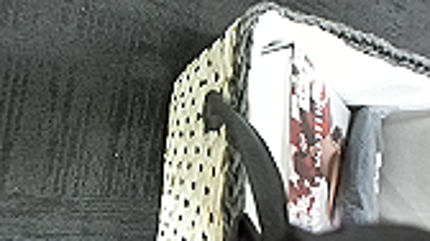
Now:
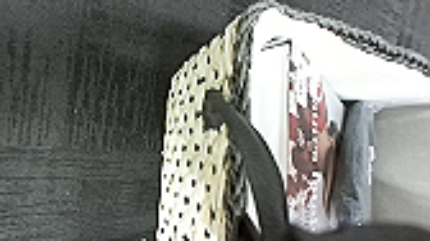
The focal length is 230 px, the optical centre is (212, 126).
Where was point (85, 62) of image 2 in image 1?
[130, 100]
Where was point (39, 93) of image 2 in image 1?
[79, 135]
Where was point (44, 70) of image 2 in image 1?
[86, 109]
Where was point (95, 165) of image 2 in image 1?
[135, 217]
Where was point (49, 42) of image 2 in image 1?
[94, 78]
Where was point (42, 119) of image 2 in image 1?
[80, 165]
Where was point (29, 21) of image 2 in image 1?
[73, 57]
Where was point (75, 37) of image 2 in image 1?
[121, 72]
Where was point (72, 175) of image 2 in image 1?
[109, 230]
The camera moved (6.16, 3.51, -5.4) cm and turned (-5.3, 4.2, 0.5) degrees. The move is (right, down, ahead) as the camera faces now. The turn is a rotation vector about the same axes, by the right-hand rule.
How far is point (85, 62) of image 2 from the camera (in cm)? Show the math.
In image 1: (130, 100)
Lens distortion: small
Corrected for the turn = (130, 100) rotated by (5.3, -4.2, -0.5) degrees = (109, 78)
Parallax in x = 109 - 85 = 24 px
Pixels from centre = 109 - 212 = -103 px
Depth = (focal length * move right - pixels from centre * move ahead) / parallax = (230 * 6.16 - (-103) * (-5.4)) / 24 = (1416.8 - 556.2) / 24 = 860.6 / 24 = 35.9 cm
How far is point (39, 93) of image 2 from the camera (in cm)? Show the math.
In image 1: (79, 135)
Lens distortion: small
Corrected for the turn = (79, 135) rotated by (5.3, -4.2, -0.5) degrees = (55, 115)
Parallax in y = 115 - 93 = 22 px
Pixels from centre = 115 - 126 = -11 px
Depth = (focal length * move down - pixels from centre * move ahead) / parallax = (230 * 3.51 - (-11) * (-5.4)) / 22 = (807.3 - 59.4) / 22 = 747.9 / 22 = 34.0 cm
